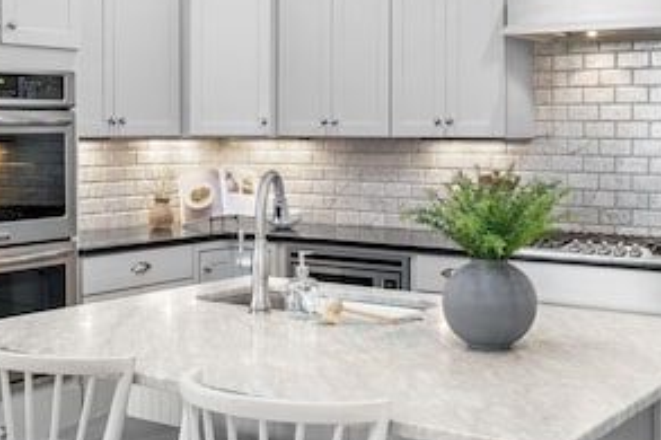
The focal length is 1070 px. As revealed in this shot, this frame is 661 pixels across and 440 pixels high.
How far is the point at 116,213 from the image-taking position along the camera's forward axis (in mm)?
5644

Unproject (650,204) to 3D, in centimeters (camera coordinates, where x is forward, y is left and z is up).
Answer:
(492, -147, 7)

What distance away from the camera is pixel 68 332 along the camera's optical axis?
9.67 feet

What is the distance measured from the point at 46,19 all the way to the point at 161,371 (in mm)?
2566

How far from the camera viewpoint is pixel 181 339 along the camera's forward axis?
2821 millimetres

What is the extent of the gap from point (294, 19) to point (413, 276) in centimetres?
160

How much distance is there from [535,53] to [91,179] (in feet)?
7.65

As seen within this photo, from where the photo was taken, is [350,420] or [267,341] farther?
[267,341]

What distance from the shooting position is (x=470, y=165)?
17.9 ft

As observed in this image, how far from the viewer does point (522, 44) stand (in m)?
5.04

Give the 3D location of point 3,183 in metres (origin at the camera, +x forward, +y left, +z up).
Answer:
(4.37, 1.34, 0.15)

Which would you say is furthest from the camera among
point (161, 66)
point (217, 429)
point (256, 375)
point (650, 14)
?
point (161, 66)

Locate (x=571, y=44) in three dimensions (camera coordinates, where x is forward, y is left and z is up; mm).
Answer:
(5063, -1152, 841)

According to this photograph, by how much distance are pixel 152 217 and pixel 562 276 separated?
2.28 metres

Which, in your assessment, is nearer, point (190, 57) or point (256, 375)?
point (256, 375)

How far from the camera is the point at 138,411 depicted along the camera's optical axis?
10.5 feet

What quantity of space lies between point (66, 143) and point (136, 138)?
3.25 ft

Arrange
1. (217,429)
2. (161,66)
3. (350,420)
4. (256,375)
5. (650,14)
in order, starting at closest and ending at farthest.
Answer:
(350,420) < (256,375) < (217,429) < (650,14) < (161,66)

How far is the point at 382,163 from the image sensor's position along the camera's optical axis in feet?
19.0

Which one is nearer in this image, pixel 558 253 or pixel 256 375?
pixel 256 375

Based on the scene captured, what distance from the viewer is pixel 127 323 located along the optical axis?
306 cm

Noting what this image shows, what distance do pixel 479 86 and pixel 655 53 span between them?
811mm

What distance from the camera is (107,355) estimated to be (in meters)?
2.65
